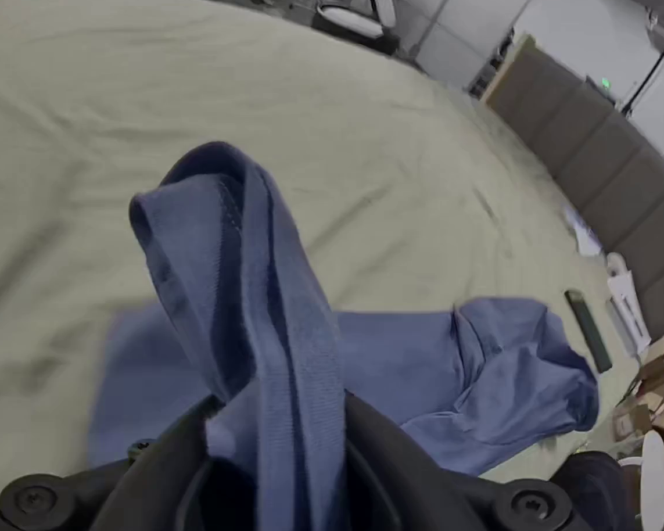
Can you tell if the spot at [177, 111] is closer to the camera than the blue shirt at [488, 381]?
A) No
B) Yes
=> A
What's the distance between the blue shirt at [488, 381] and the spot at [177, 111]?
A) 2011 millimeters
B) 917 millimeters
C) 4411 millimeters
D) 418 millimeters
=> D
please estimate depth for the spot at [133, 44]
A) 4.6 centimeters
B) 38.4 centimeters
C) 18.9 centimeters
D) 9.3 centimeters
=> B
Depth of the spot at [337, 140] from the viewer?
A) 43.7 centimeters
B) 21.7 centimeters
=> A
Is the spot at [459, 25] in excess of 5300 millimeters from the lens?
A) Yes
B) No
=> B
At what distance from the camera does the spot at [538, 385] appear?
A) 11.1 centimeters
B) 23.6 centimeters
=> B
